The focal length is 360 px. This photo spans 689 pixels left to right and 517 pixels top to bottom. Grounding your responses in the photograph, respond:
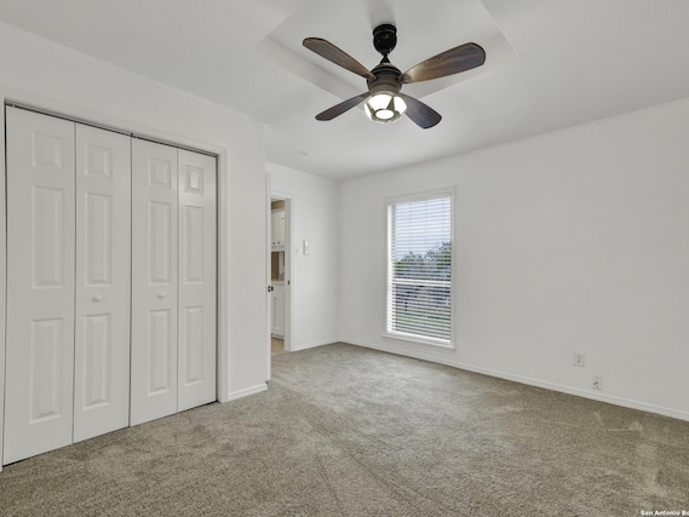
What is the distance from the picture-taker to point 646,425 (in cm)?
266

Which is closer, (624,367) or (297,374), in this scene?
(624,367)

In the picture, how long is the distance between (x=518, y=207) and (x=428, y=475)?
2.78 metres

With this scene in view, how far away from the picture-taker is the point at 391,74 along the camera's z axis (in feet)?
6.79

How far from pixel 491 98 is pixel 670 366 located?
258 centimetres

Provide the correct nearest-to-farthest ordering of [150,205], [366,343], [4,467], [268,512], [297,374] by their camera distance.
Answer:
[268,512], [4,467], [150,205], [297,374], [366,343]

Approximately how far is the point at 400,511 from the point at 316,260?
12.6 feet

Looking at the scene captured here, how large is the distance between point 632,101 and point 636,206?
2.81 feet

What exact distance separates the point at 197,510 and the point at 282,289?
3.99 metres

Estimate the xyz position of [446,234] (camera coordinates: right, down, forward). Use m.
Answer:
(1.25, -0.30, 4.39)

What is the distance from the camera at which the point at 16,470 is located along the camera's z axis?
2126 millimetres

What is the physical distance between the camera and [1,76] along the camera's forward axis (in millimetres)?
2143

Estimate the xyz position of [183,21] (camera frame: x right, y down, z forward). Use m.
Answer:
(-0.89, -1.32, 2.05)

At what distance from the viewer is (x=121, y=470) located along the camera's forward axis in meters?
2.14

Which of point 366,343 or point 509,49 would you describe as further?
point 366,343

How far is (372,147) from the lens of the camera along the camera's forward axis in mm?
3935

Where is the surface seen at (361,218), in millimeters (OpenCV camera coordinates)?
(255, -586, 5307)

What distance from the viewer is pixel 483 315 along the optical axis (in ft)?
13.0

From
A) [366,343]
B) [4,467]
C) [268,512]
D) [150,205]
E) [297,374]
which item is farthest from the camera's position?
[366,343]

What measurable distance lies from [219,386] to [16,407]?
51.4 inches

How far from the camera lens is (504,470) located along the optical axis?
2.10 metres

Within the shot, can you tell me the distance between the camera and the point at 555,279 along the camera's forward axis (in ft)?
11.4
